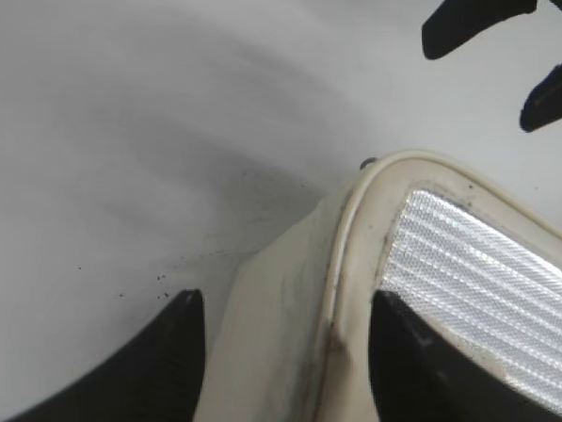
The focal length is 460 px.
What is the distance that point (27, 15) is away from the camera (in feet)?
0.970

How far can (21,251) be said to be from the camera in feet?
0.860

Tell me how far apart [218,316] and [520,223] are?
0.170 metres

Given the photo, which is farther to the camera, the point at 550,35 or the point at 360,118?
the point at 550,35

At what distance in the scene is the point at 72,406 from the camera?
7.0 centimetres

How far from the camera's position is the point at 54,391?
246 mm

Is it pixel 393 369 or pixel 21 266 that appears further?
pixel 21 266

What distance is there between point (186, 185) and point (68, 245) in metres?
0.077

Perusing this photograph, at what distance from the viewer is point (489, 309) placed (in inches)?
6.76

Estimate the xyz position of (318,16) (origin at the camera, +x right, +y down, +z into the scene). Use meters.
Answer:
(0.030, -0.154, 0.364)

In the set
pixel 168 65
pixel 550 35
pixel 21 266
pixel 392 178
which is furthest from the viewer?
pixel 550 35

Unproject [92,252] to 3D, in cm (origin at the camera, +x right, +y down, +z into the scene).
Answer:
(-11.0, 2.4, 27.1)

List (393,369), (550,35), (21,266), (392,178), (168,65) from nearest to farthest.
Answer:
(393,369) → (392,178) → (21,266) → (168,65) → (550,35)

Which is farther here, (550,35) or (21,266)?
(550,35)

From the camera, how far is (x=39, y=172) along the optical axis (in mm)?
276

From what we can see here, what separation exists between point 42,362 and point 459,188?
0.224 metres

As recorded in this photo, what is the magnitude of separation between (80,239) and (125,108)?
89mm

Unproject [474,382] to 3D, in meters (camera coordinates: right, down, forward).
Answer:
(0.032, 0.028, 0.078)

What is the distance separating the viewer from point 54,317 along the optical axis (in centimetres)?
25.6

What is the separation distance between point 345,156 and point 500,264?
17.0 cm

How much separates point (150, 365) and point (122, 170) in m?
0.225

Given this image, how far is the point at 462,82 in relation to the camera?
382 mm

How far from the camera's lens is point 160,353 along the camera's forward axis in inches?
3.40
